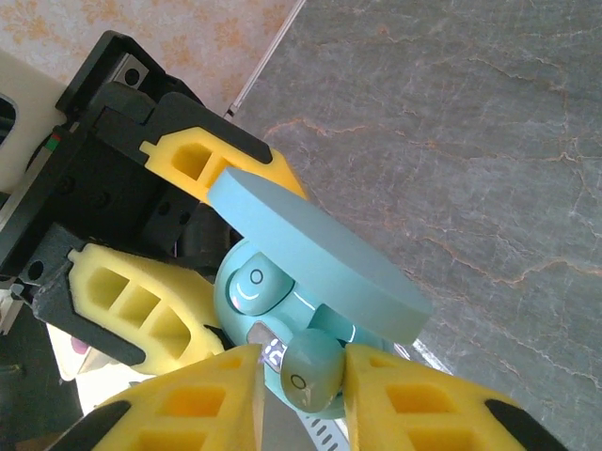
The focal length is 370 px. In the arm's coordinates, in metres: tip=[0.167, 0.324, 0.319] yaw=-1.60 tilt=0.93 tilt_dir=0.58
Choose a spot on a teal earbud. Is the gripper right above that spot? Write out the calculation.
Teal earbud: pixel (260, 284)
Where the gripper would land: (306, 360)
Error right in the picture ≈ -0.013 m
Error up in the picture ≈ 0.020 m
Picture right, in the arm's axes = (cos(yaw), sin(yaw)) = (cos(-1.60), sin(-1.60)) = (-0.029, -1.000)
Picture up, in the arm's axes = (-sin(yaw), cos(yaw)) = (1.000, -0.029)
Move = error right · picture right + error up · picture up = -0.013 · (-0.029, -1.000) + 0.020 · (1.000, -0.029) = (0.020, 0.012) m
Target = tip + move = (0.167, 0.324) + (0.020, 0.012) = (0.187, 0.336) m
Distance to move = √(0.020² + 0.012²) = 0.023 m
Lined up (within 0.02 m)? 0.023 ≥ 0.02, so no
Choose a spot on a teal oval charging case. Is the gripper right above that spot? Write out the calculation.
Teal oval charging case: pixel (314, 284)
Where the gripper would land: (306, 360)
Error right in the picture ≈ 0.018 m
Error up in the picture ≈ 0.017 m
Picture right, in the arm's axes = (cos(yaw), sin(yaw)) = (cos(-1.60), sin(-1.60)) = (-0.029, -1.000)
Picture up, in the arm's axes = (-sin(yaw), cos(yaw)) = (1.000, -0.029)
Move = error right · picture right + error up · picture up = 0.018 · (-0.029, -1.000) + 0.017 · (1.000, -0.029) = (0.016, -0.018) m
Target = tip + move = (0.167, 0.324) + (0.016, -0.018) = (0.183, 0.306) m
Distance to move = √(0.016² + (-0.018)²) = 0.024 m
Lined up (within 0.02 m)? 0.024 ≥ 0.02, so no
